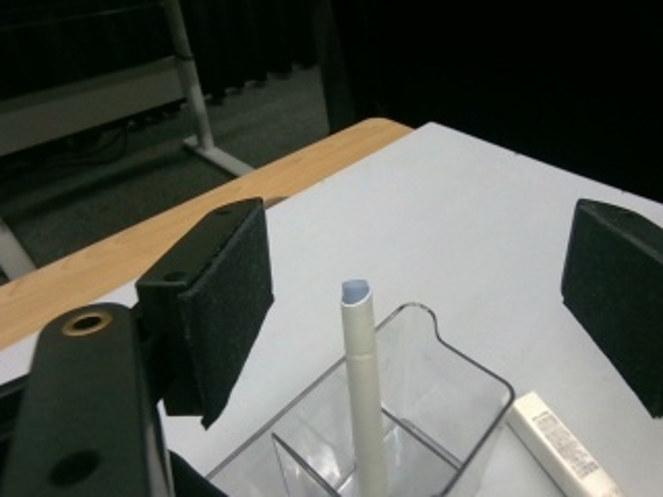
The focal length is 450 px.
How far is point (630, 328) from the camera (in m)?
0.089
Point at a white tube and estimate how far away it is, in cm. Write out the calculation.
Position in the image: (556, 440)
Edge pixels: (546, 466), (579, 439)
Apparent size = √((579 − 546)² + (466 − 439)²) = 43 px
True size ≈ 2.4 cm
Depth = focal length × true size ÷ apparent size = 450 × 2.4 ÷ 43 = 25.1 cm
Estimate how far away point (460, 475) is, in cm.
16.5
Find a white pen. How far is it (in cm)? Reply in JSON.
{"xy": [361, 394], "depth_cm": 18.2}
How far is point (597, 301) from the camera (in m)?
0.100
